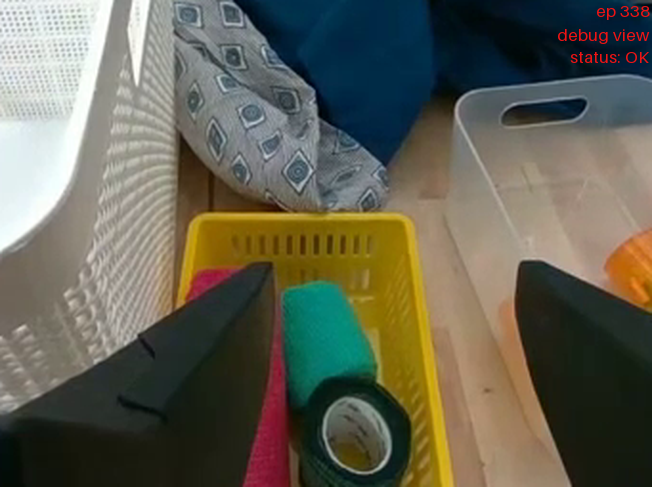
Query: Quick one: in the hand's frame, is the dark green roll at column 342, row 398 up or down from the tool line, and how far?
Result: down by 12.2 cm
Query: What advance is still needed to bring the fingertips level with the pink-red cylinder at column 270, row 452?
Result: around 9.5 cm
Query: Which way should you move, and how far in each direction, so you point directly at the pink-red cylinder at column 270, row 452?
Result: left by 3.9 cm / down by 12.9 cm
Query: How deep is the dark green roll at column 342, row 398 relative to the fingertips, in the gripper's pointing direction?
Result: around 11.8 cm
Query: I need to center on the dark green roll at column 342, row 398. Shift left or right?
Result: left
